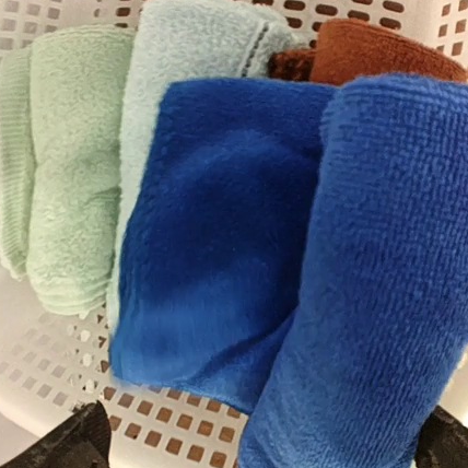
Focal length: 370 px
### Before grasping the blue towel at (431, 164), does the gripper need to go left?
No

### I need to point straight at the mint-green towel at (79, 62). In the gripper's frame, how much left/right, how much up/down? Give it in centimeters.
left 7.6, up 10.1

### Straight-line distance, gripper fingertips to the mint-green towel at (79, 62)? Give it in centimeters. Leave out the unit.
15.1

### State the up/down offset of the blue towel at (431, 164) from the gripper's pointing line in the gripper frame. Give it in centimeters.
up 7.5

